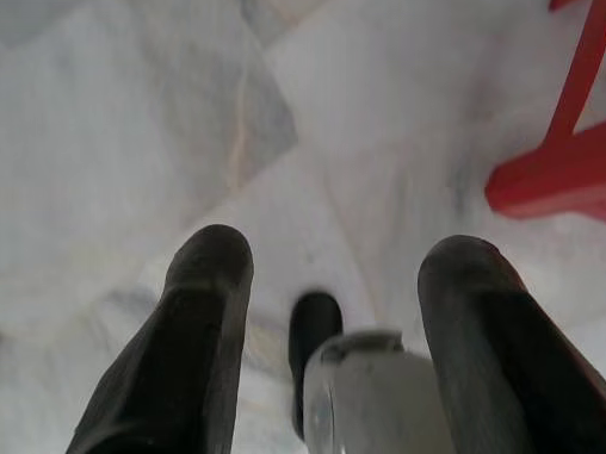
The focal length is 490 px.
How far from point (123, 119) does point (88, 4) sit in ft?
0.54

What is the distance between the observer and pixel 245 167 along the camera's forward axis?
0.65m

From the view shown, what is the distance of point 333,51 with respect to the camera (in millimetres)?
661

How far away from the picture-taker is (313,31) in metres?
0.66

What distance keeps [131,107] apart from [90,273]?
226 mm

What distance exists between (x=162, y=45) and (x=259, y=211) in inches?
10.11

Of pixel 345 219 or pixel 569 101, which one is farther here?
pixel 345 219

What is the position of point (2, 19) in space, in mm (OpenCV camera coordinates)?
(-400, -276, 650)

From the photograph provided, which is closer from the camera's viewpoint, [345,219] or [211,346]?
[211,346]

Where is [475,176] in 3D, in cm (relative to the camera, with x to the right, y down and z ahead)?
(23.4, -6.7, 66.0)

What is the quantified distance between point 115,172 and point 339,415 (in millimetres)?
509

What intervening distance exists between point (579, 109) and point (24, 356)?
0.74 metres

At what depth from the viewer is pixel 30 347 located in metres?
0.62

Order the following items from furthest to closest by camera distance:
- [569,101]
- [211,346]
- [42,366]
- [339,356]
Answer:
[42,366]
[569,101]
[339,356]
[211,346]

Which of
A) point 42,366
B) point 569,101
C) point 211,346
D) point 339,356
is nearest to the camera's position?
point 211,346

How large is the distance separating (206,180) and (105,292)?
198 mm

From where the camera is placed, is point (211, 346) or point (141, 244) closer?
point (211, 346)

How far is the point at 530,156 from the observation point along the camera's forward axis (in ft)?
1.91

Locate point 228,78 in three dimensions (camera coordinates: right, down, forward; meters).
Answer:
(-0.100, -0.198, 0.652)

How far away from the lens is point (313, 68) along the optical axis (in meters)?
0.66

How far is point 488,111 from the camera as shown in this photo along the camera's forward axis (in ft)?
2.19

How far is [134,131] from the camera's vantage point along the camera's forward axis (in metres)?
0.64

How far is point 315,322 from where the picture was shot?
0.61 metres
